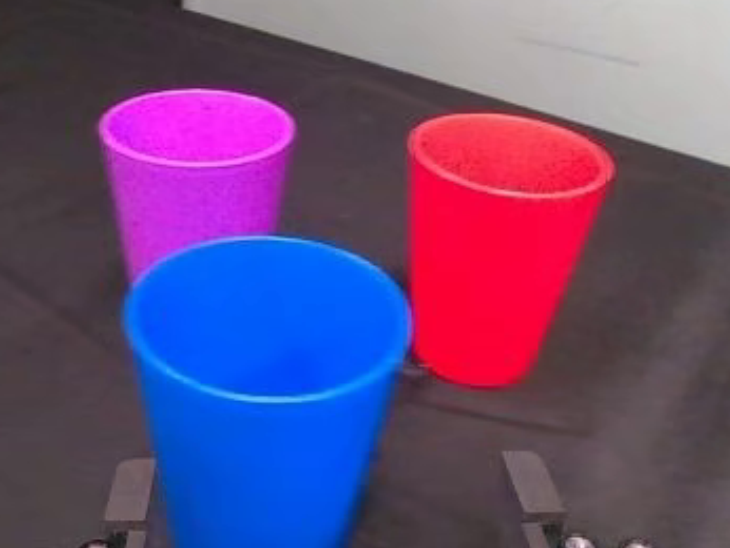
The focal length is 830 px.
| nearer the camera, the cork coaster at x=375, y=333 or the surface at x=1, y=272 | Cork coaster not found |
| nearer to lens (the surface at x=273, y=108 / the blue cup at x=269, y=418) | The blue cup at x=269, y=418 |
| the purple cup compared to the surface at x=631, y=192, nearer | The purple cup |
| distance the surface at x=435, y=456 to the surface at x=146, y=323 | 11.9 cm |
